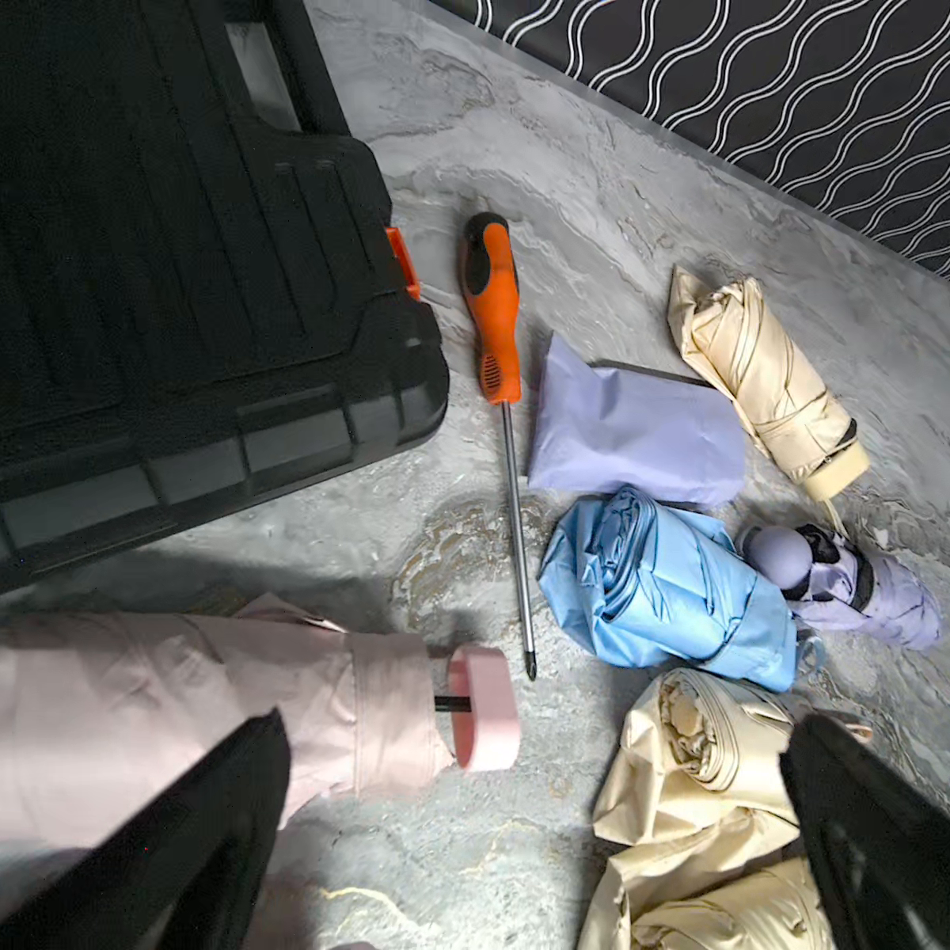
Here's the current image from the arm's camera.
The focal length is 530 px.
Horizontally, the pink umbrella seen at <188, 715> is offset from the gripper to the left.
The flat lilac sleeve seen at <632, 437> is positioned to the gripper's right.
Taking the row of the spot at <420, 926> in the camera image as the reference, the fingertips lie above it.
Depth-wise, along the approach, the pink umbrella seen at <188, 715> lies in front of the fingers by 56 millimeters.
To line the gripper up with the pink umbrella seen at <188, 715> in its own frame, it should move 116 millimeters to the left and 63 millimeters down.
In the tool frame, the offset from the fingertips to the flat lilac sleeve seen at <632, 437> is 58 millimeters to the right, 59 millimeters down and 245 millimeters forward.
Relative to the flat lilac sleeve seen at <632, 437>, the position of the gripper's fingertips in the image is lower.
